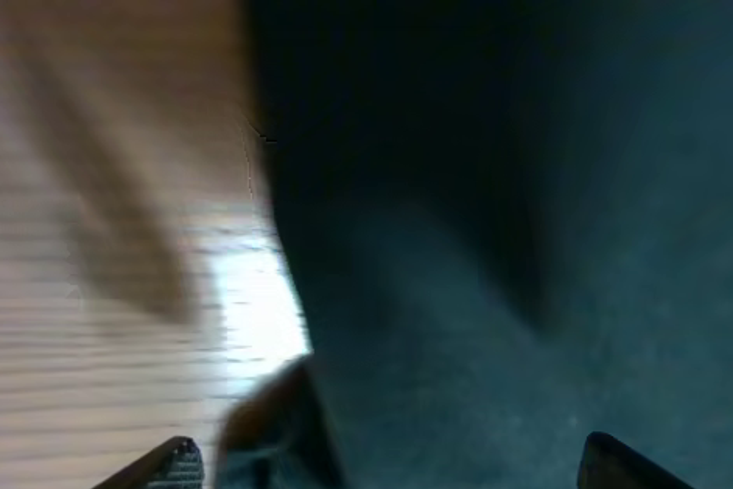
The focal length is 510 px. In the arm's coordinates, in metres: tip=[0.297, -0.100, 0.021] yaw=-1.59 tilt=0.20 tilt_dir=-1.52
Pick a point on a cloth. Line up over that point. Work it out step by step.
Cloth: at (571, 172)
Spot straight below the gripper: (351, 364)
Offset right in the picture: about 0.050 m
Offset up in the picture: about 0.045 m
Picture right, in the arm's axes = (cos(yaw), sin(yaw)) = (cos(-1.59), sin(-1.59)) = (-0.019, -1.000)
Picture up, in the arm's axes = (-sin(yaw), cos(yaw)) = (1.000, -0.019)
Move = offset right * picture right + offset up * picture up = 0.050 * (-0.019, -1.000) + 0.045 * (1.000, -0.019) = (0.044, -0.051) m
New position = tip + move = (0.297, -0.100) + (0.044, -0.051) = (0.341, -0.151) m
Distance to move = sqrt(0.044^2 + (-0.051)^2) = 0.067 m
Lined up already (within 0.02 m)? 0.067 >= 0.02, so no
